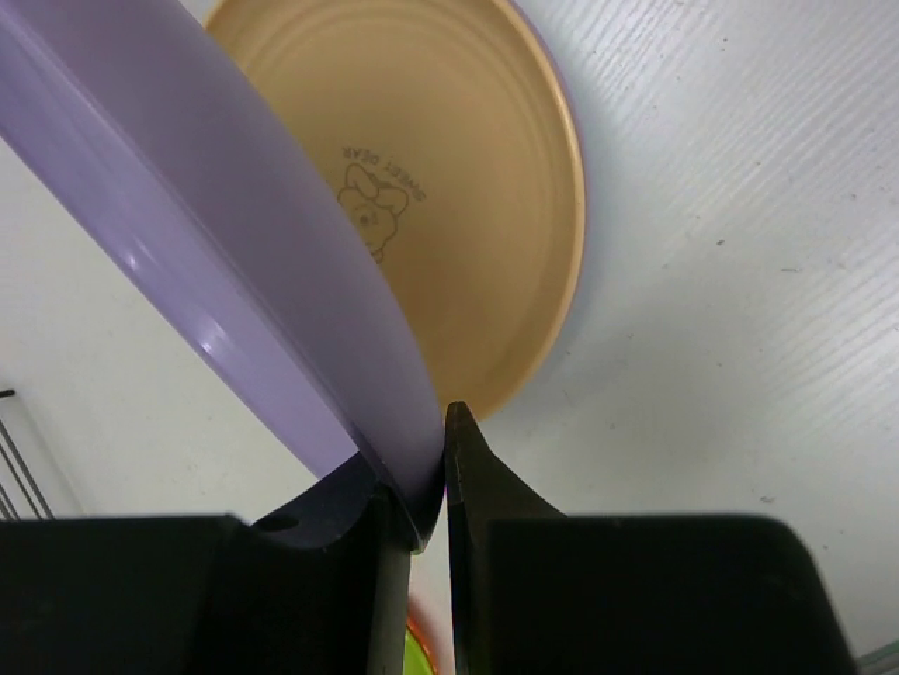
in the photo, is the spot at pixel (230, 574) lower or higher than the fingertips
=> Lower
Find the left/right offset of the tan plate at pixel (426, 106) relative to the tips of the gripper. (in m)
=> Left: 0.005 meters
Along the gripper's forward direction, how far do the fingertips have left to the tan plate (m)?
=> 0.137 meters
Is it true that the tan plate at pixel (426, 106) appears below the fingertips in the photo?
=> No
